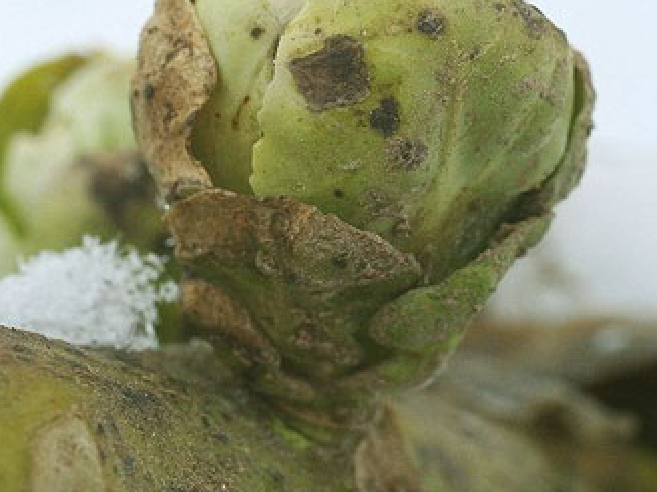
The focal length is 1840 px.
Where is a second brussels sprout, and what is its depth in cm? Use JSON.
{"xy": [61, 163], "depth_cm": 17.4}
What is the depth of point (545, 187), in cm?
13.1
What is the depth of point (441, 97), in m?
0.120
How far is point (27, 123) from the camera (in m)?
0.185
